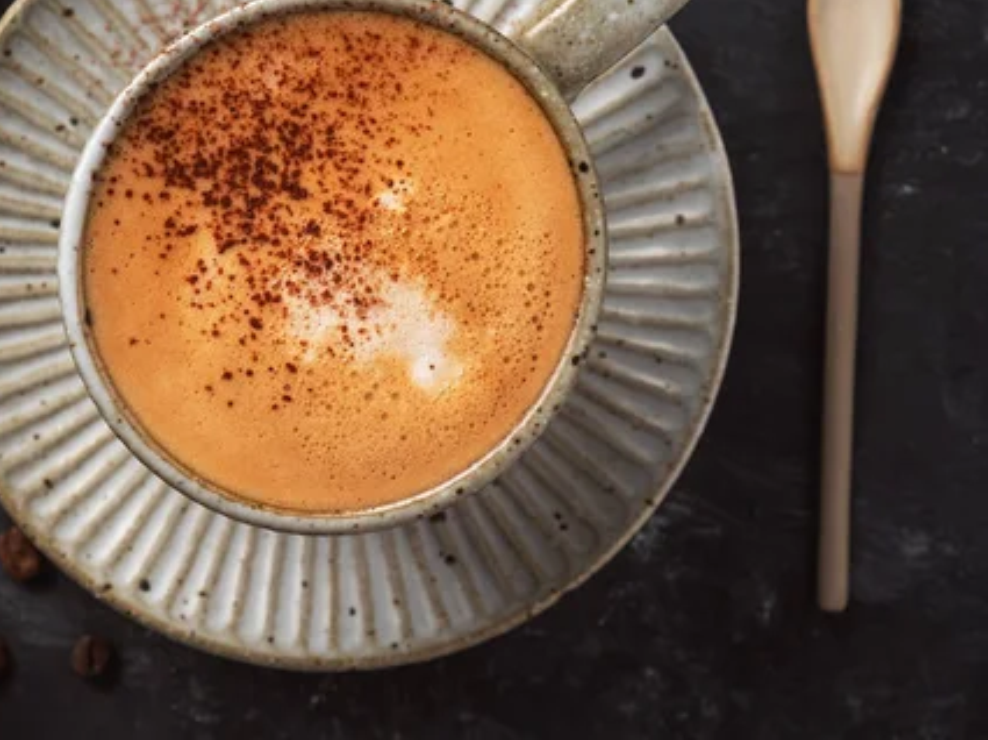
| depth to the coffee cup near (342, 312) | 44 centimetres. |
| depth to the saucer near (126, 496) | 49 centimetres. |
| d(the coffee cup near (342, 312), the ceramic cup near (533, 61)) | 5 centimetres. |
